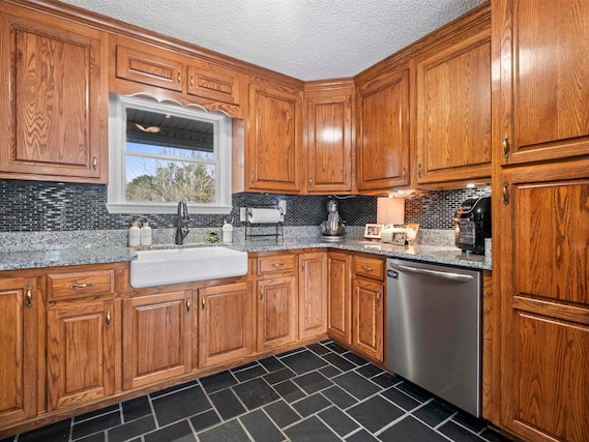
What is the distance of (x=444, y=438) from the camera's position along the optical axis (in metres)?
1.50

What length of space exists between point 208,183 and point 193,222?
0.38 m

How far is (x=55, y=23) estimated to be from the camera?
1.85 metres

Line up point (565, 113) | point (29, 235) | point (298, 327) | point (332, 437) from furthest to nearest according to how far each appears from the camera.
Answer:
point (298, 327) → point (29, 235) → point (332, 437) → point (565, 113)

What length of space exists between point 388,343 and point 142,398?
1.63m

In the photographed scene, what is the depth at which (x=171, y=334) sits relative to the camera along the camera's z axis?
1.96 metres

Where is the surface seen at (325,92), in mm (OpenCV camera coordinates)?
(298, -1214, 2834)

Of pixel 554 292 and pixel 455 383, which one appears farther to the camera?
pixel 455 383

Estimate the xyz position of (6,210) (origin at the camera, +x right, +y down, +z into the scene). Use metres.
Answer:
(-1.80, -0.06, 1.94)

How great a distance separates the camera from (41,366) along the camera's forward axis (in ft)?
5.26

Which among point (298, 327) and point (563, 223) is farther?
point (298, 327)

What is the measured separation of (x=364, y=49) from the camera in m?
2.28

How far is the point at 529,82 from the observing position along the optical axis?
53.5 inches

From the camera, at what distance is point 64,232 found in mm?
2086

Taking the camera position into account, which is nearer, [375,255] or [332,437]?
[332,437]

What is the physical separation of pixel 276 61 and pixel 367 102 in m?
0.85

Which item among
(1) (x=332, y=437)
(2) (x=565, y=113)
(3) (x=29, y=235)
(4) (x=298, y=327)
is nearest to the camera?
(2) (x=565, y=113)

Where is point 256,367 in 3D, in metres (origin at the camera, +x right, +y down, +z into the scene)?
(-0.28, 1.10, 2.25)

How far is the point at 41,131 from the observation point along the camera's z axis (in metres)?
1.83

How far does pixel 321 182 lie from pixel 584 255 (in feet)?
6.45

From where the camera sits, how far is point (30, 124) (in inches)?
70.9

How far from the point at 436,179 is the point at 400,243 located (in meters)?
0.62

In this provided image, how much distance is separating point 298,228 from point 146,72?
1850mm
